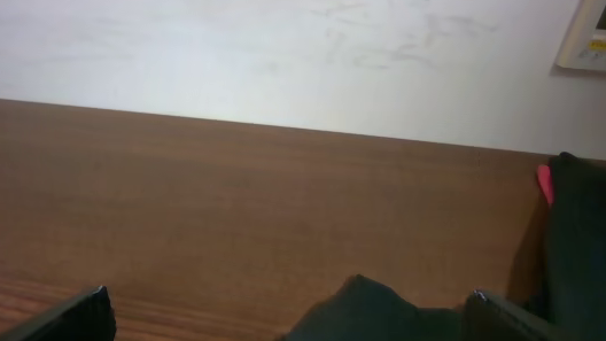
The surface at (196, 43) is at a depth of 58 cm.
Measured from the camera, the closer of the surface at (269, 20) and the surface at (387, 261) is the surface at (387, 261).
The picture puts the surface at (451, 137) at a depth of 64 cm.
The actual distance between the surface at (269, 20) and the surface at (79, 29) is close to 30 cm.
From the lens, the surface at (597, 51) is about 56 cm away.
